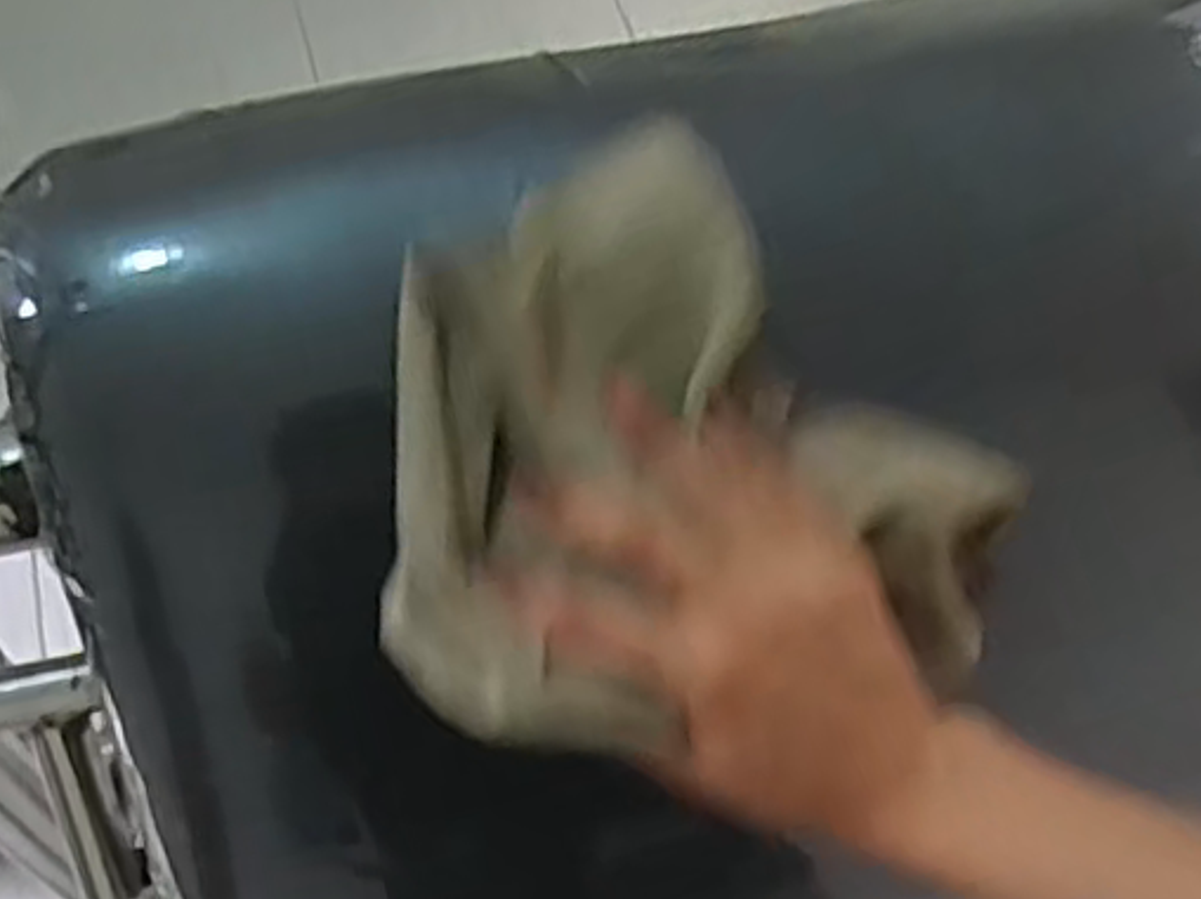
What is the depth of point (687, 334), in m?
0.367
